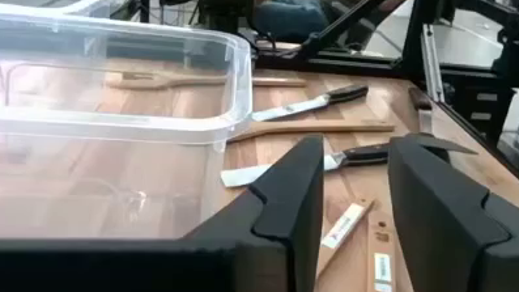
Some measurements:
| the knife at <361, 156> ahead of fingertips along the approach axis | 35.9 cm. |
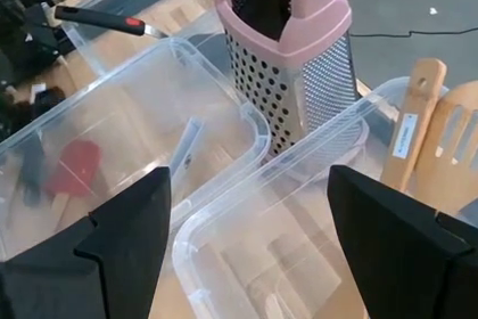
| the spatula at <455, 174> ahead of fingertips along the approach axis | 13.4 cm. |
